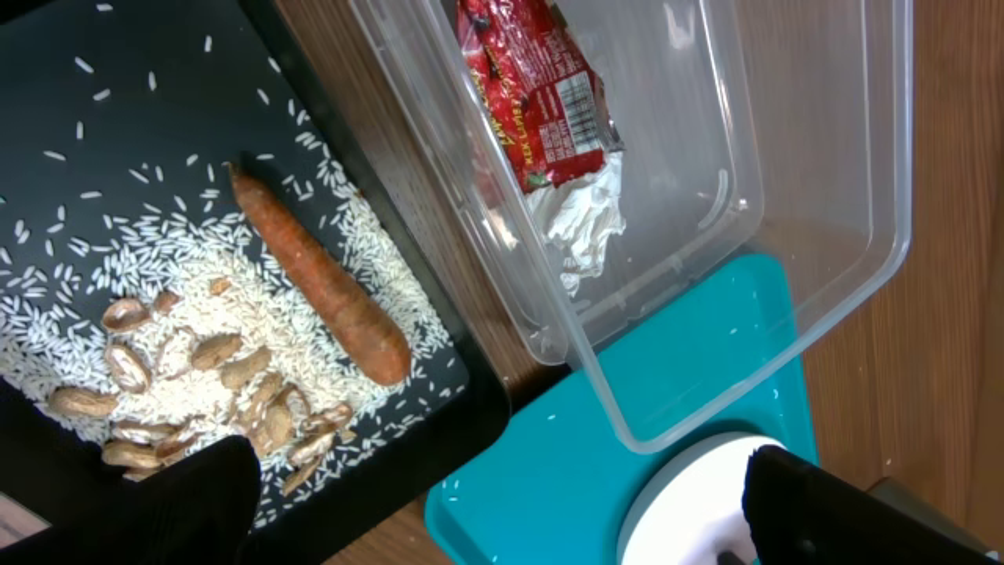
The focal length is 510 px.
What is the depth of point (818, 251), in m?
0.299
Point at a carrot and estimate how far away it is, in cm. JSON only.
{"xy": [361, 324], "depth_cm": 24.4}
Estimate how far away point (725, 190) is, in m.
0.335
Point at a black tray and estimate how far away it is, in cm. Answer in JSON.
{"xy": [57, 481], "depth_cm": 22.6}
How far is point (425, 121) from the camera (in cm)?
24.8
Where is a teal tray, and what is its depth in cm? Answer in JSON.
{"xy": [527, 509], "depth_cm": 36.5}
